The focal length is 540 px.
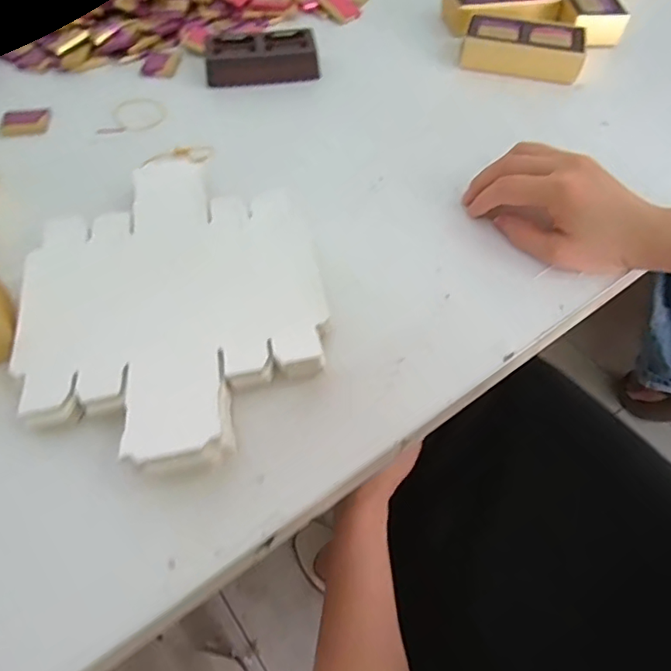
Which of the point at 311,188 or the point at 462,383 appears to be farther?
the point at 311,188

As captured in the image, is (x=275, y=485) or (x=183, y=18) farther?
(x=183, y=18)

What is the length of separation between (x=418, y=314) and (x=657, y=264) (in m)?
0.17

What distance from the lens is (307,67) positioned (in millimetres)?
528

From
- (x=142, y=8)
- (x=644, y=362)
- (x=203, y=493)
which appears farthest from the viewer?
(x=644, y=362)

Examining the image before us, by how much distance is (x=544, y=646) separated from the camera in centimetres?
41.0

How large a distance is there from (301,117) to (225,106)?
73 mm

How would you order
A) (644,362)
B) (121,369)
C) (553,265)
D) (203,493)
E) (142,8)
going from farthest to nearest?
(644,362) → (142,8) → (553,265) → (121,369) → (203,493)

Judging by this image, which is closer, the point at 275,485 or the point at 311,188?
the point at 275,485

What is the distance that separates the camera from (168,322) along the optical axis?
0.34 metres

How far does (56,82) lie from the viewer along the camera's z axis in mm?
517

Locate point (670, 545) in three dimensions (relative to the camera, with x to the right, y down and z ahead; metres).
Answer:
(0.250, 0.157, 0.401)

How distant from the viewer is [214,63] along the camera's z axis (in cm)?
50.8

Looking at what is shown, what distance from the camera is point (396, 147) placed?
0.47 metres

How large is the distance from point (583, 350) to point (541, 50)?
818mm

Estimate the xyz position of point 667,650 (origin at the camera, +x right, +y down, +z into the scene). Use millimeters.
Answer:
(233, 221, 377)

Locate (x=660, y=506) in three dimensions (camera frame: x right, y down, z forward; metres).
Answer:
(0.252, 0.132, 0.416)

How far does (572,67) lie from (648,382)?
2.231 ft

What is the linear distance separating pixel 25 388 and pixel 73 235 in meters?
0.12

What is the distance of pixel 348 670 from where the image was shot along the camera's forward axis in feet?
1.11

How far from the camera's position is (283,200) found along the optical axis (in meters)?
0.41

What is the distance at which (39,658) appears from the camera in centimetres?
28.2

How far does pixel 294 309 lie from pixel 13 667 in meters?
0.24
